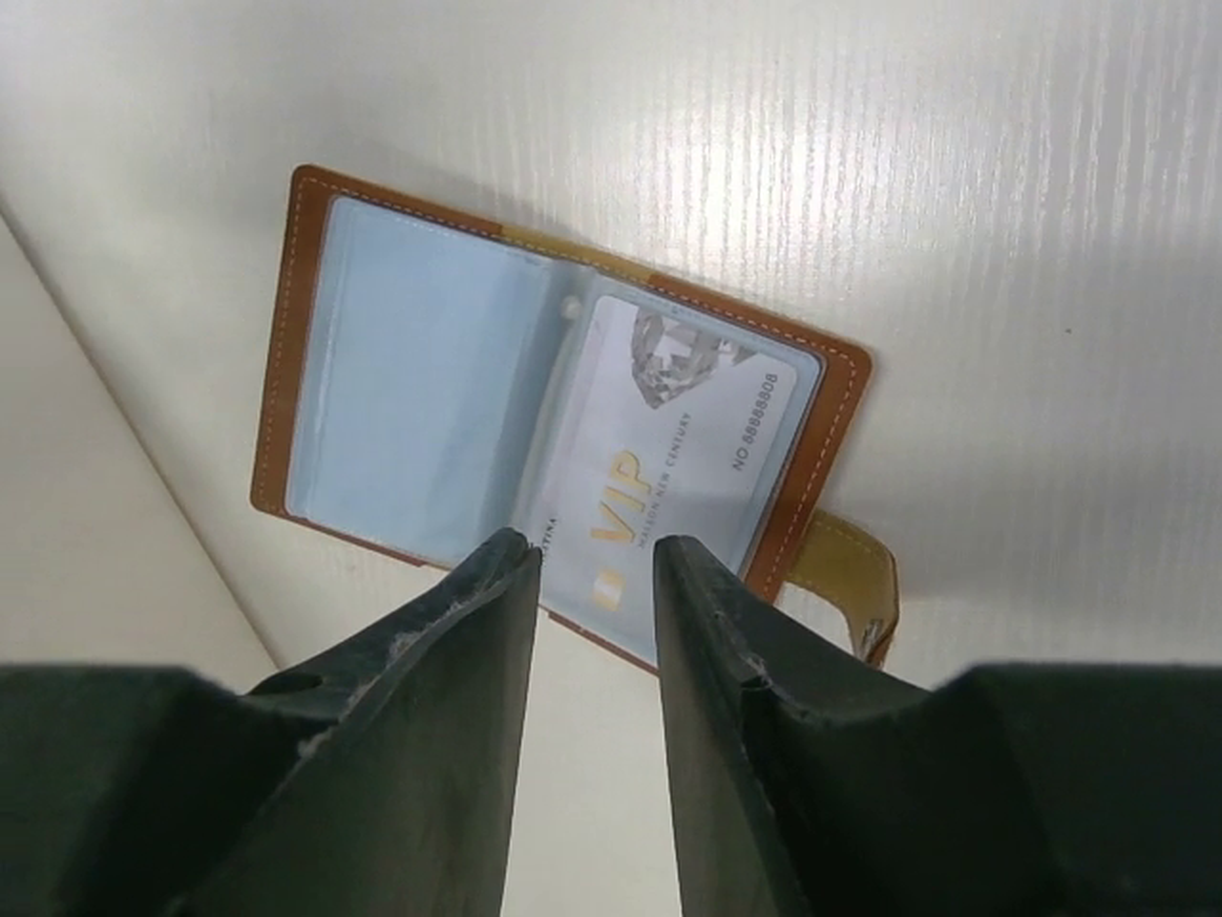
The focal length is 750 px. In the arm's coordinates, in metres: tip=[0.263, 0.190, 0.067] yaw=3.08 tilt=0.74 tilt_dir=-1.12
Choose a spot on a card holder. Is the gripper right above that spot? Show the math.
Card holder: pixel (478, 377)
Where the gripper would land: (674, 483)
Error right in the image ≈ -0.055 m
Error up in the image ≈ 0.025 m
Image right, in the arm's axes = (cos(yaw), sin(yaw)) = (cos(3.08), sin(3.08)) = (-0.998, 0.062)
Image up, in the arm's axes = (-sin(yaw), cos(yaw)) = (-0.062, -0.998)
Move = error right × image right + error up × image up = -0.055 × (-0.998, 0.062) + 0.025 × (-0.062, -0.998) = (0.053, -0.028) m
Target = tip + move = (0.263, 0.190) + (0.053, -0.028) = (0.316, 0.162) m
Length of the move = √(0.053² + (-0.028)²) = 0.060 m
Lined up (within 0.02 m)? 0.060 ≥ 0.02, so no
